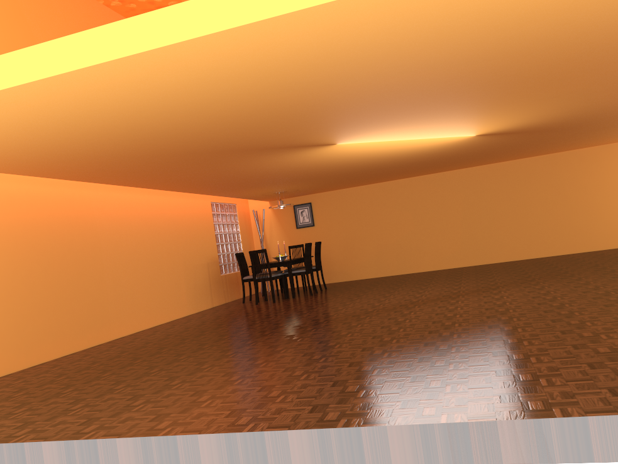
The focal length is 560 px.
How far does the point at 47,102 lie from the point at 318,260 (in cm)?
650

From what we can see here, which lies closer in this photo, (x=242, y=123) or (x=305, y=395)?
(x=305, y=395)

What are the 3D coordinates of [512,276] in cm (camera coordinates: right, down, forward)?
(259, 57, 709)

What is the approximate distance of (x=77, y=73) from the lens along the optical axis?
104 inches

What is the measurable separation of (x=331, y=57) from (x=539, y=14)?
3.42ft

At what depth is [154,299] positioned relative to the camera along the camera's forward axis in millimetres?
7333

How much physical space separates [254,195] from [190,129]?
5260mm

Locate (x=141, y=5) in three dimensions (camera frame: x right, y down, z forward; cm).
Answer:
(-221, -298, 734)

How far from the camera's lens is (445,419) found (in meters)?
2.19

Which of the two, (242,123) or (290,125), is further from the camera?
(290,125)

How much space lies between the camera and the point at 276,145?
518cm

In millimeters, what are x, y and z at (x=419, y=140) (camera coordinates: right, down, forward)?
(1204, -992, 6069)

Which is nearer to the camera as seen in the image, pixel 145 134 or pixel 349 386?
pixel 349 386

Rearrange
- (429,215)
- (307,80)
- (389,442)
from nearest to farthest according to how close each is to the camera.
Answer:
(389,442)
(307,80)
(429,215)

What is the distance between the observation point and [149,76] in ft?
9.28

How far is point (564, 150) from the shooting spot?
9.15 m

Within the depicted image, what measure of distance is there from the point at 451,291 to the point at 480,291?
440 millimetres

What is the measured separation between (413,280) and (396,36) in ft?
20.3

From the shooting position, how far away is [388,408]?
2427mm

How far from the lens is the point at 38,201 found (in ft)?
18.4

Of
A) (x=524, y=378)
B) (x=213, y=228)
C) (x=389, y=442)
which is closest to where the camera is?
(x=389, y=442)

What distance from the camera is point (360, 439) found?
2246 mm

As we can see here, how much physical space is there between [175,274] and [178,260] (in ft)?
0.77
